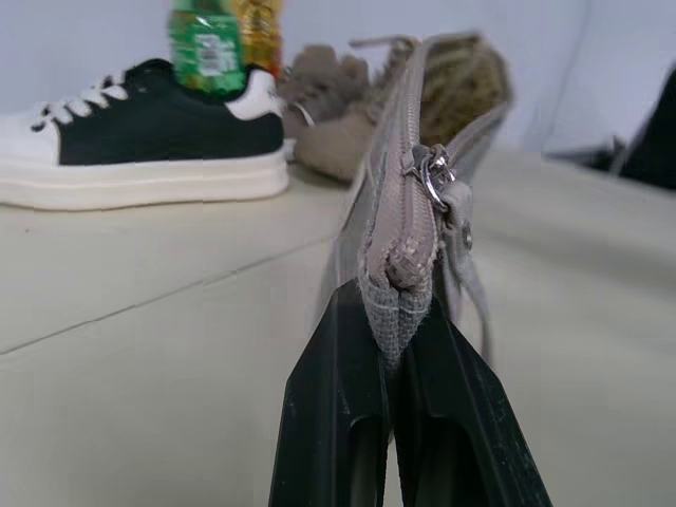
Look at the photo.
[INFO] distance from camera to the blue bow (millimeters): not in view
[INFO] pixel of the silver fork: not in frame
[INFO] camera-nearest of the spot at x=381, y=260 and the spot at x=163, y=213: spot at x=381, y=260
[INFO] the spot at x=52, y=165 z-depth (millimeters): 309
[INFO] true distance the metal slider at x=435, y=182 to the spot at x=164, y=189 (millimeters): 307
